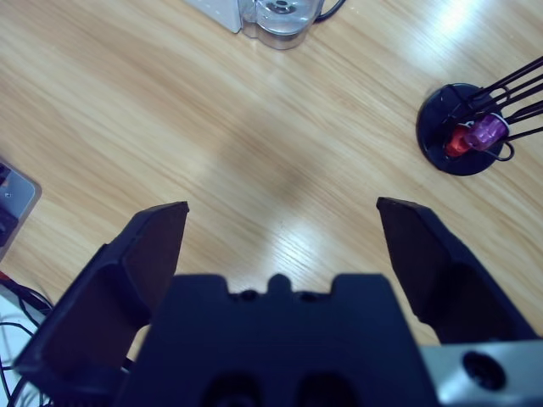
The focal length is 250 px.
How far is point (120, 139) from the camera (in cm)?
28.8
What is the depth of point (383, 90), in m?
0.302
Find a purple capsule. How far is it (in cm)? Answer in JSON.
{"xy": [490, 129], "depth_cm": 23.5}
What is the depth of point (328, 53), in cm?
29.8
